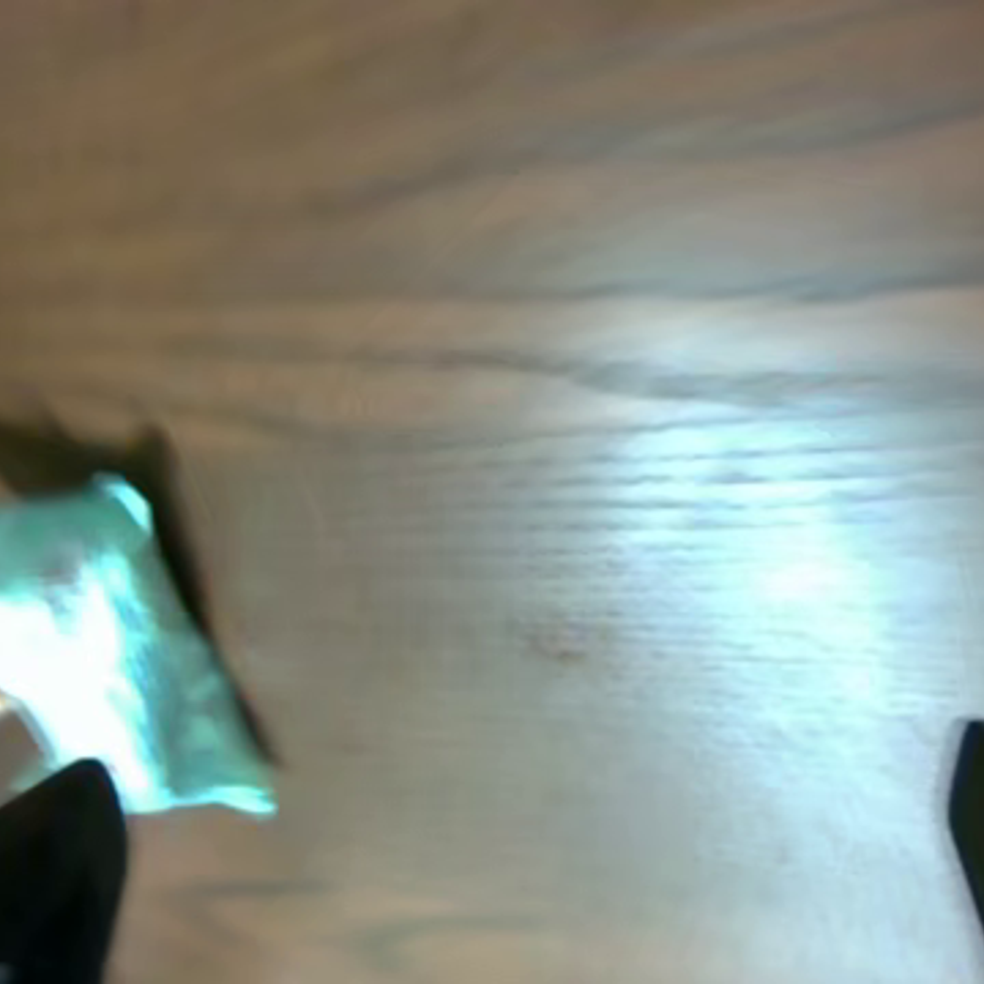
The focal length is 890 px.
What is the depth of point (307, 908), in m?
0.348
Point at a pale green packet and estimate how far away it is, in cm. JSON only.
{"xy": [36, 572], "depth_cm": 22.9}
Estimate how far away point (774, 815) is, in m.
0.229
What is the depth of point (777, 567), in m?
0.189
